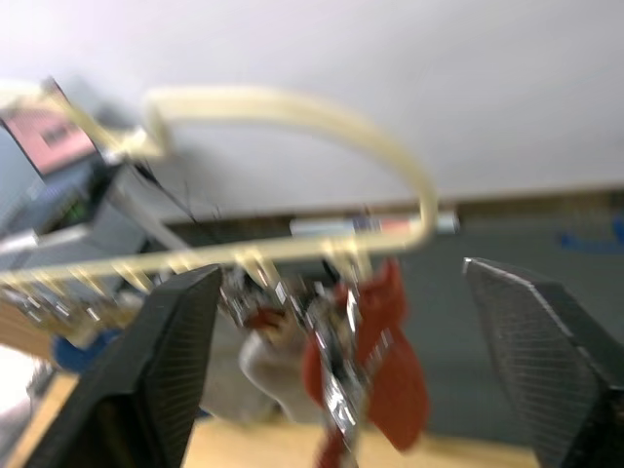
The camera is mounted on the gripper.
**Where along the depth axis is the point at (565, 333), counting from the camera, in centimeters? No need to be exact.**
Looks like 7 centimeters.

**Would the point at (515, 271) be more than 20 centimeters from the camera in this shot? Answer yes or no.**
No.

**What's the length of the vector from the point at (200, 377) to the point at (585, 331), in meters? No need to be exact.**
They're about 0.08 meters apart.

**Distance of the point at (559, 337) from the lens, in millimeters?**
Roughly 68 millimeters.

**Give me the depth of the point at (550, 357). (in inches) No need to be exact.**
The point at (550, 357) sits about 3 inches away.

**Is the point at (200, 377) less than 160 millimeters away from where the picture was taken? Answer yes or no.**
Yes.

